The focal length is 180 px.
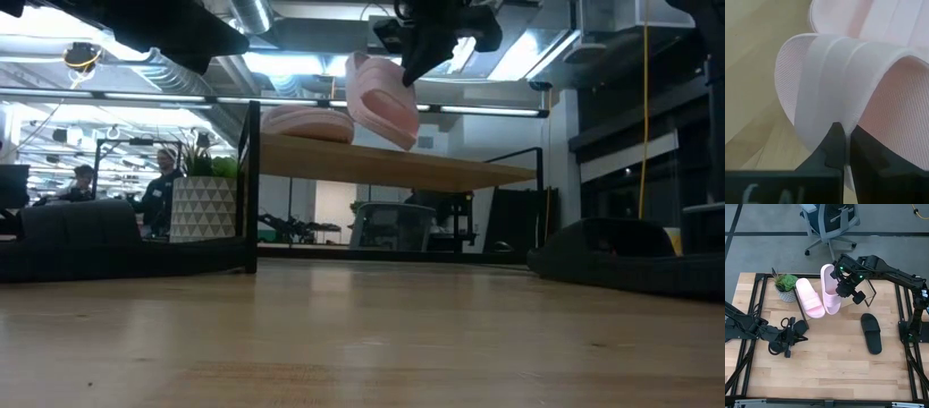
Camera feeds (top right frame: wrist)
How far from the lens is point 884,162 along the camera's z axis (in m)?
0.061

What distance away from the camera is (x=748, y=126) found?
1.036ft

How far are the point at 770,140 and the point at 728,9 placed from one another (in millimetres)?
236

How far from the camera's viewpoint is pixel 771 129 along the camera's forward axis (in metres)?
0.328

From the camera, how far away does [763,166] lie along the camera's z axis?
324mm

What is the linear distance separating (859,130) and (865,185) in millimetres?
29

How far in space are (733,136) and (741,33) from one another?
0.177 metres

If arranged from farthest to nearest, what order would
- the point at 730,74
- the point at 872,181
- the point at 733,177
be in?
the point at 730,74, the point at 872,181, the point at 733,177

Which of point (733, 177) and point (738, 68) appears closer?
point (733, 177)

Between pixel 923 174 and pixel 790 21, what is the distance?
1.158ft

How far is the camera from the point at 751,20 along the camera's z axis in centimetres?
31.6

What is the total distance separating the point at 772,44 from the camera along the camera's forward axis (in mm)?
327

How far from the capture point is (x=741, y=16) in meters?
0.311

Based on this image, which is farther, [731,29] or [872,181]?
[731,29]

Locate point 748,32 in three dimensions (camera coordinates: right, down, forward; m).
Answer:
(-0.135, -0.120, 0.315)

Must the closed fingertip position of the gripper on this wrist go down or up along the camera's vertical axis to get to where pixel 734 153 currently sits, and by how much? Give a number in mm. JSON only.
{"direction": "down", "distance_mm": 69}

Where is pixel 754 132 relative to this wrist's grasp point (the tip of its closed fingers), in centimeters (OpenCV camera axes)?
(-13.5, 3.4, 20.9)

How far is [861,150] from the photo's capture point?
69mm

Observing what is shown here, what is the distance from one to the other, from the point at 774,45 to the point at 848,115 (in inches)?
10.87

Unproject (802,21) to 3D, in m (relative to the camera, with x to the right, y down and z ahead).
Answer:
(-0.046, -0.151, 0.343)

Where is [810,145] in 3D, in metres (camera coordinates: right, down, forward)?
(-0.012, 0.031, 0.130)

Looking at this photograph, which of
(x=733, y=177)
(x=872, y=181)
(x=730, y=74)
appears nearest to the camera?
(x=733, y=177)

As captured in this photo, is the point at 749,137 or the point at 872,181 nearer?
the point at 872,181

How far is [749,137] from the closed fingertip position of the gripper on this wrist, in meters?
0.255

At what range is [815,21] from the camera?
0.581ft

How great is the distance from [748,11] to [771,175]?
35.1 cm

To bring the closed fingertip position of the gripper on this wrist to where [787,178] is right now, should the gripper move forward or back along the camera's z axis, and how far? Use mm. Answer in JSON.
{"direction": "back", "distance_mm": 75}
